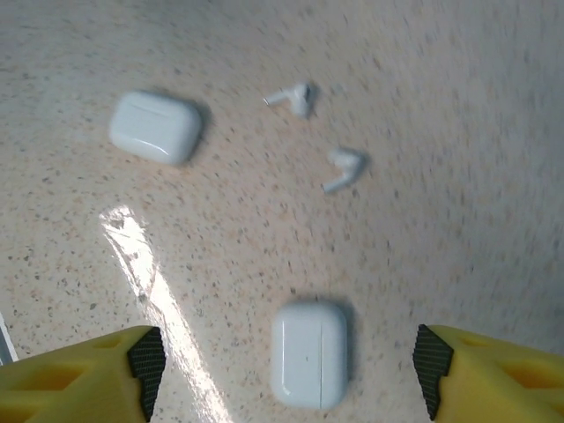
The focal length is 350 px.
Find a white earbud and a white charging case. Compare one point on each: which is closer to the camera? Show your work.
White earbud: pixel (351, 160), depth ≈ 21.3 cm
White charging case: pixel (308, 374), depth ≈ 19.2 cm
Comparison: 19.2 < 21.3
Closer: white charging case
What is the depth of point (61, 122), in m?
0.257
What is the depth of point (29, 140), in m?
0.258
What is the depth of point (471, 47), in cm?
22.9
